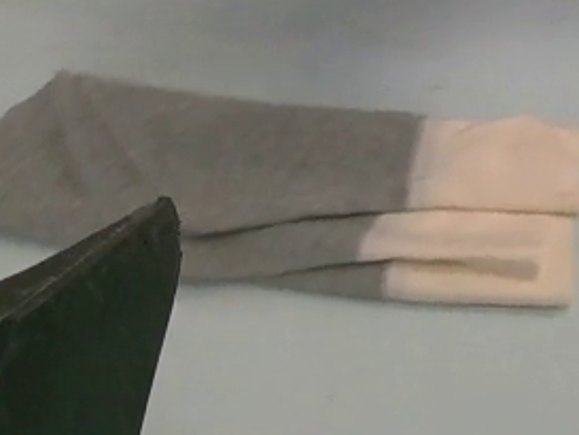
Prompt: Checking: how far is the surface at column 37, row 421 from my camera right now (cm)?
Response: Looks like 10.4 centimeters.

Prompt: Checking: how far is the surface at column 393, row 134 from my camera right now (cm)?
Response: Looks like 36.9 centimeters.

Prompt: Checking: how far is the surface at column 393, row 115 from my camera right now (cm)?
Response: Looks like 37.5 centimeters.

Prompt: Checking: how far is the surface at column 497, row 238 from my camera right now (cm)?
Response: Looks like 34.6 centimeters.

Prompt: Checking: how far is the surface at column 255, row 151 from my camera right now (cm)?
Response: Looks like 38.6 centimeters.

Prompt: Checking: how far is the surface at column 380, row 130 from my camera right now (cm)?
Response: Looks like 37.1 centimeters.

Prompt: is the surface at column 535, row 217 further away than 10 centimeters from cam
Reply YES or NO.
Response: YES

